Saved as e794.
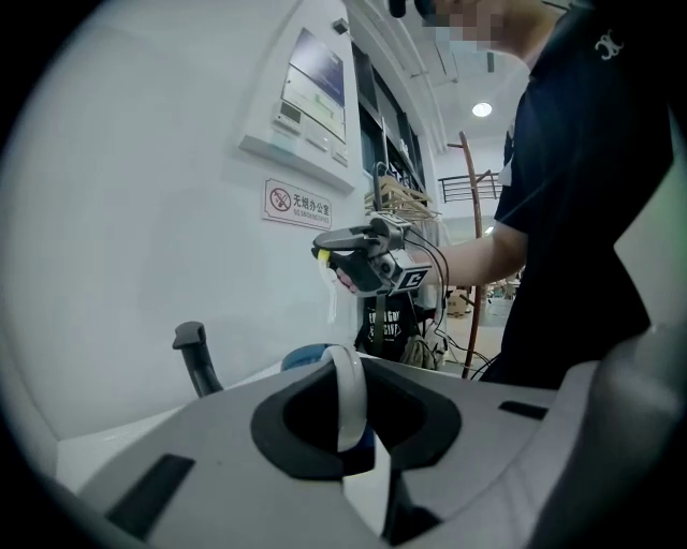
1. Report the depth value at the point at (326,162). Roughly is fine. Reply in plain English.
I'd say 448mm.
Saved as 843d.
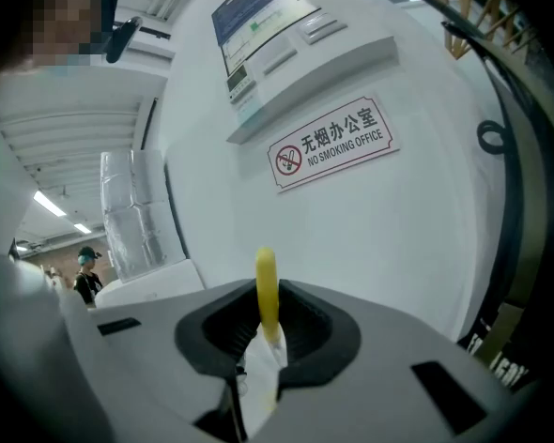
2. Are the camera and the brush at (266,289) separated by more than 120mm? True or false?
false
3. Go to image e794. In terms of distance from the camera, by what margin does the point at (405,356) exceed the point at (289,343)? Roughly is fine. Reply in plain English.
Approximately 71mm.
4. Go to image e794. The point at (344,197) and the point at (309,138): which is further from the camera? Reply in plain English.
The point at (344,197) is deeper.
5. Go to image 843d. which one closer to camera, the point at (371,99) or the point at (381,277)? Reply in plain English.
The point at (371,99) is in front.
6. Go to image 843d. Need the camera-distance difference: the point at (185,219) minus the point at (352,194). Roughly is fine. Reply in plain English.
by 401mm
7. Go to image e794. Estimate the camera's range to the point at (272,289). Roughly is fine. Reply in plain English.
Somewhere near 382mm.
